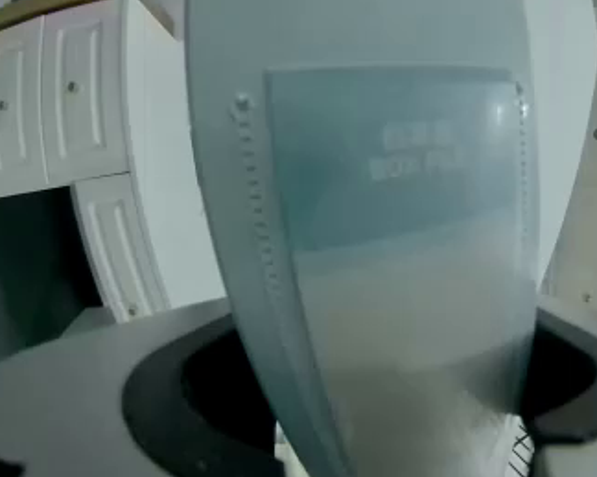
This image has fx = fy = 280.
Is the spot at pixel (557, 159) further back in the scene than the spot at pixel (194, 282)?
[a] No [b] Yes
b
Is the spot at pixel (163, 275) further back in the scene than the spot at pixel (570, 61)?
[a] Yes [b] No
b
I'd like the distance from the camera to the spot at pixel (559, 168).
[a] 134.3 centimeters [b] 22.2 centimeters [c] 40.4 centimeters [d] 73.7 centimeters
a
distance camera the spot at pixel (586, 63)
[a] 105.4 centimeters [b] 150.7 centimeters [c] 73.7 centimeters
a
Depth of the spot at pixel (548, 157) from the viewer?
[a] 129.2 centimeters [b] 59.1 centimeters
a
